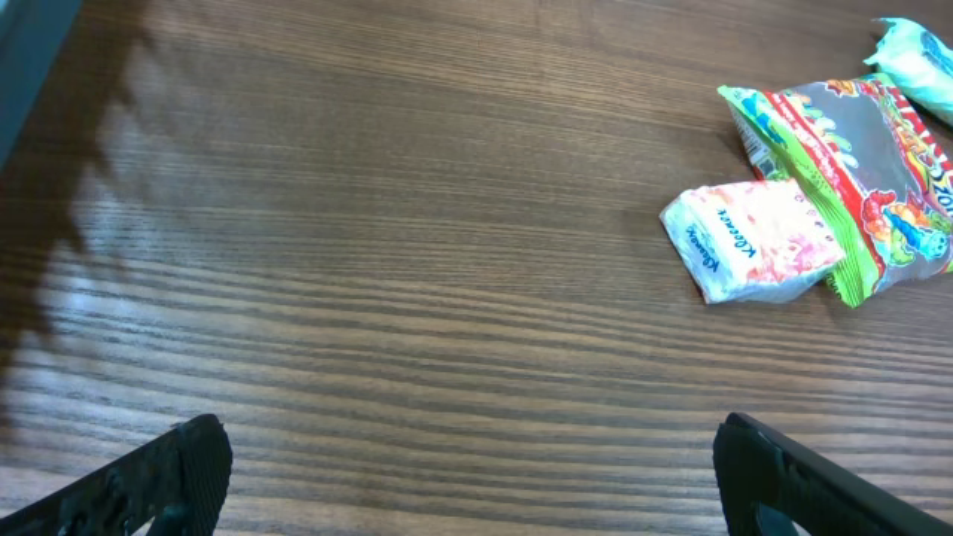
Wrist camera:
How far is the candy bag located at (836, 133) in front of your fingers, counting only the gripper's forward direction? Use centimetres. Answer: 19.1 centimetres
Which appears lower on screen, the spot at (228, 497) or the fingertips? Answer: the spot at (228, 497)
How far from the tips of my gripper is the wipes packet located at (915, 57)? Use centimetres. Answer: 42.0 centimetres
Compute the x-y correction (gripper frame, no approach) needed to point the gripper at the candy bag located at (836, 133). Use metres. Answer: 0.191 metres right, 0.025 metres up
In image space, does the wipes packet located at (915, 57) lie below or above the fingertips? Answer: above
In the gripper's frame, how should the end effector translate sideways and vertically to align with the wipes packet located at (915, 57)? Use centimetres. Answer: 29.9 centimetres right, 5.8 centimetres up
